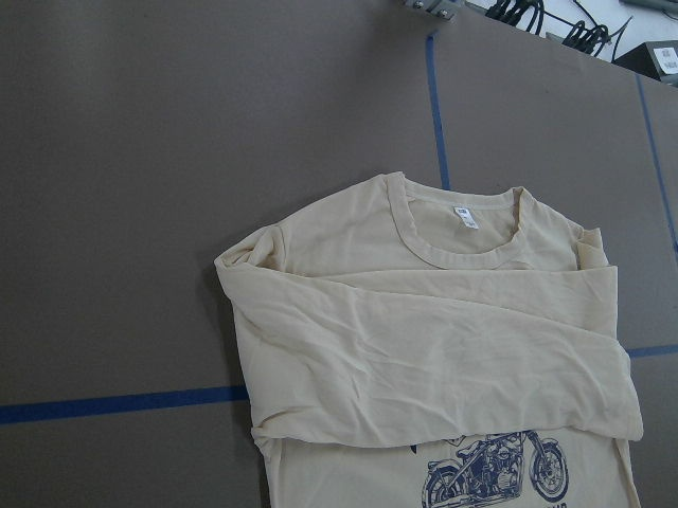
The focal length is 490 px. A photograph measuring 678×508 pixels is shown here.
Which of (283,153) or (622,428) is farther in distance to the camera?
(622,428)

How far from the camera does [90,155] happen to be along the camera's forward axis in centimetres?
33.3

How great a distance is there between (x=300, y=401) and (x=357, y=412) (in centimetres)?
4.8

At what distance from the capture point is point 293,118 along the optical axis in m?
0.419

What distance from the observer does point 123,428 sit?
0.995 ft

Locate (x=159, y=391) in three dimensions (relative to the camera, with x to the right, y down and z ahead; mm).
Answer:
(-116, 87, 318)

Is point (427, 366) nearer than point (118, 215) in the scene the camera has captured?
No

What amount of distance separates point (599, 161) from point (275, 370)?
0.508 meters

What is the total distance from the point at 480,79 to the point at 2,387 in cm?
51.8

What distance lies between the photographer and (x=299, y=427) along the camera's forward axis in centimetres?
33.7

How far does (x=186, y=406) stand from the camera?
0.323 metres

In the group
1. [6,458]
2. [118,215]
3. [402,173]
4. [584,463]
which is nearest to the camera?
[6,458]

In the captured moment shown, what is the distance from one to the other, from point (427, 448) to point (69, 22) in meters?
0.421

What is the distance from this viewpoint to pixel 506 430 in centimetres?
44.4

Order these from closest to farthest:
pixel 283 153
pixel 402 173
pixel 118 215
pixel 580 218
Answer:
1. pixel 118 215
2. pixel 283 153
3. pixel 402 173
4. pixel 580 218

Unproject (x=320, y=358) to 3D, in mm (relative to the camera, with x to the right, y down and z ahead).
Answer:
(-14, 74, 362)

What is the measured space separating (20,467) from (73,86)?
0.244 m

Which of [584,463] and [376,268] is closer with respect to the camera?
[376,268]

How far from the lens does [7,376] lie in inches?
11.06

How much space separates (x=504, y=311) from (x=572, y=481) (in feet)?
0.572

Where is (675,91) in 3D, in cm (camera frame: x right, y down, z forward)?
(53.4, -26.3, 77.9)

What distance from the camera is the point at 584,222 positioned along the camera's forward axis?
1.902 ft

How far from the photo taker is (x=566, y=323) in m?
0.513
